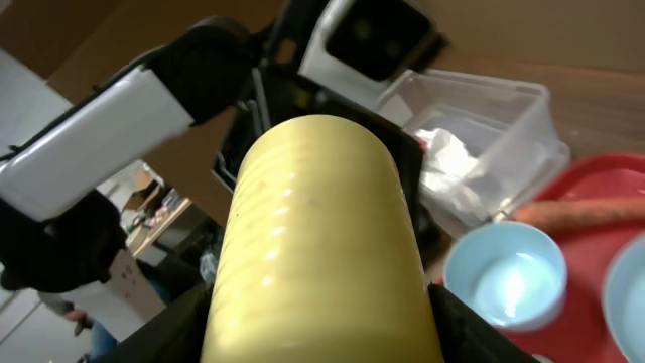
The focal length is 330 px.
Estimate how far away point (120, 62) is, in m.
0.652
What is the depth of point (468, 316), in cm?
7.3
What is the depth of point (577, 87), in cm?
48.2
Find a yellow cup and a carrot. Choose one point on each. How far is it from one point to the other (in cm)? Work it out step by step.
Yellow cup: pixel (320, 300), depth ~ 7.1 cm
Carrot: pixel (556, 216), depth ~ 35.5 cm
Gap across the image ~ 26.1 cm
Depth gap = 35.5 - 7.1 = 28.4 cm
Straight-line distance = sqrt(gap across the image**2 + depth gap**2) = sqrt(26.1**2 + 28.4**2) = 38.6 cm
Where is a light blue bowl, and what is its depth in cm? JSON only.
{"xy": [505, 273], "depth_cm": 38.0}
